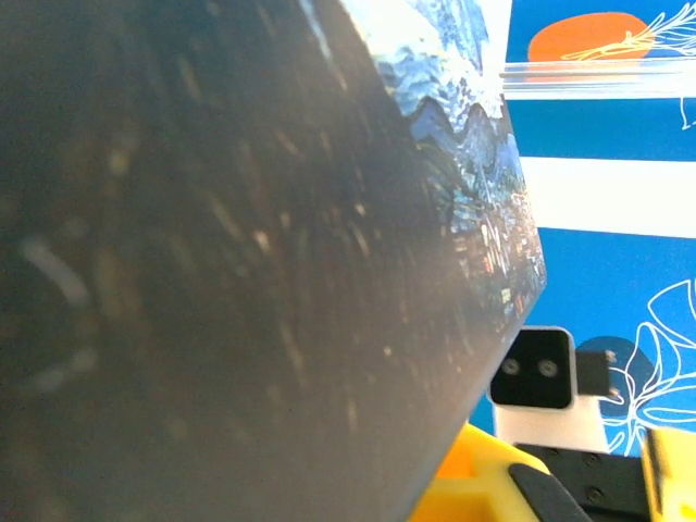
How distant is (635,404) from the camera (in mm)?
584

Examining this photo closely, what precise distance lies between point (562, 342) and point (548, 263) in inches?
18.51

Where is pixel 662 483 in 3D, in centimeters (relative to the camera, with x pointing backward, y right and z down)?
(-11.4, 8.5, 6.0)

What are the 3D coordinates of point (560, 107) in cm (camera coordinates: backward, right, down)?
(-67.8, 33.9, -24.5)

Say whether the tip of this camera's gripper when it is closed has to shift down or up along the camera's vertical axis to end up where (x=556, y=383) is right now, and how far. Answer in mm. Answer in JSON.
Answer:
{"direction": "down", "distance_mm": 27}

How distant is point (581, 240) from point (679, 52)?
291 millimetres

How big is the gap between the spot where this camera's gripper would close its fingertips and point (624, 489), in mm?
148

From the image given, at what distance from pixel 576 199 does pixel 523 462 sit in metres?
0.68

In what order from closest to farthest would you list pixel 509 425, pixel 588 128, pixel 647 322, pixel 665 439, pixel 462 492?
1. pixel 462 492
2. pixel 665 439
3. pixel 509 425
4. pixel 647 322
5. pixel 588 128

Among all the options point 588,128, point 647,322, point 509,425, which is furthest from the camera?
point 588,128

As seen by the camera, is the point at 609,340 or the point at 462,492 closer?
the point at 462,492

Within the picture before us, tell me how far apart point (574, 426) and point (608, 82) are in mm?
638

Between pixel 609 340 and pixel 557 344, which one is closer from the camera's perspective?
pixel 557 344

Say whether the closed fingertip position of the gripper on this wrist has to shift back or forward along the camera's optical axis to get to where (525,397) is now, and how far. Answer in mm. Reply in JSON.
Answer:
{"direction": "forward", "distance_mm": 123}

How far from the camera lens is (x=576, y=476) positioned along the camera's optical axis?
18.3cm

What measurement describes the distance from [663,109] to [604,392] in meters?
0.63

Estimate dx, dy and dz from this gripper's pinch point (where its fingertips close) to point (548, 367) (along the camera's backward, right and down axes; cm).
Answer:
(-12.3, 10.0, 2.0)

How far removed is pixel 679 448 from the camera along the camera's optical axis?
11.8 centimetres

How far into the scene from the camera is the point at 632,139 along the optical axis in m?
0.64

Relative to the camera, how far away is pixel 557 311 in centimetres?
63.2

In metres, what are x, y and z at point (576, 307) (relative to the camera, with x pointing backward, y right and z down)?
(-0.625, 0.336, 0.069)

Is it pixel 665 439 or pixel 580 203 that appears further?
pixel 580 203

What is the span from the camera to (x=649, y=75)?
627 millimetres

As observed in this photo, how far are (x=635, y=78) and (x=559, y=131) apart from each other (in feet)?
0.41

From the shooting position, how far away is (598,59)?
0.63 metres

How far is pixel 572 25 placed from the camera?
0.57 meters

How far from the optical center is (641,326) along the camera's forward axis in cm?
59.8
